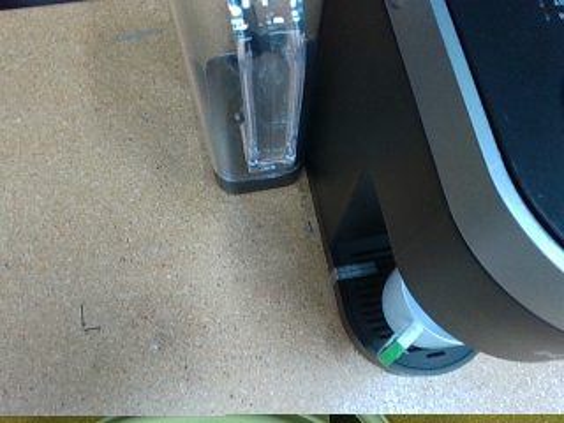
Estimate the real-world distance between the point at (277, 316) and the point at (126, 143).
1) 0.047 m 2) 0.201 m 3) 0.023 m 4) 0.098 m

2

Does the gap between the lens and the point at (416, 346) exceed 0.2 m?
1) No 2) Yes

2

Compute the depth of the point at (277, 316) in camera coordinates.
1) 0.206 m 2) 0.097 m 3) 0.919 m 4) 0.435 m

4

